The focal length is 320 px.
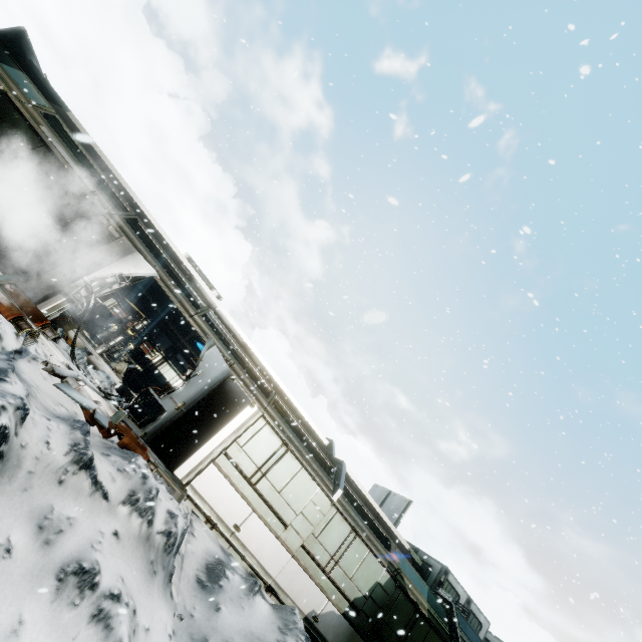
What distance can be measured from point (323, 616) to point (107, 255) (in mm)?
11660

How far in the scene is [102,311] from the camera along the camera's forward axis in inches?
605

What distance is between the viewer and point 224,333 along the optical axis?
36.5 feet

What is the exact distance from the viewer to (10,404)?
150 inches

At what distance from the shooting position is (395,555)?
37.9 feet

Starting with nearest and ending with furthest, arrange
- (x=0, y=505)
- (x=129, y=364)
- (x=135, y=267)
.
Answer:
(x=0, y=505)
(x=135, y=267)
(x=129, y=364)

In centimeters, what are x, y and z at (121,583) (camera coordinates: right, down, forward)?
(-250, 329, 403)

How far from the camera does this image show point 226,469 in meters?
8.82

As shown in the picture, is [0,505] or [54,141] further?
[54,141]

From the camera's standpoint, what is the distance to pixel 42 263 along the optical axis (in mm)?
8016

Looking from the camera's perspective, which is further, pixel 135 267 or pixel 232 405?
pixel 232 405

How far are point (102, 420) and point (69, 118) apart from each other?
36.8 feet

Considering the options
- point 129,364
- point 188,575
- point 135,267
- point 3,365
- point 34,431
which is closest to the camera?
point 34,431

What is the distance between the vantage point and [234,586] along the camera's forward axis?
21.3 feet

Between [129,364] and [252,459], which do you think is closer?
[252,459]

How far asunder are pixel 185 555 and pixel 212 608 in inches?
47.4

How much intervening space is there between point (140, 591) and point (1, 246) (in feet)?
26.5

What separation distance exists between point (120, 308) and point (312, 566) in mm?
13940

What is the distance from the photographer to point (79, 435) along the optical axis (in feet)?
15.6

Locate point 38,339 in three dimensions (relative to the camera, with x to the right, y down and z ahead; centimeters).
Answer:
(-615, 40, 700)

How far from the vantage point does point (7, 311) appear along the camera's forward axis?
6.17 m

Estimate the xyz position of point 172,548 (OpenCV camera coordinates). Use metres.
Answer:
(-2.47, 3.76, 5.32)

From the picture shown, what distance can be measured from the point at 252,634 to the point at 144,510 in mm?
3126
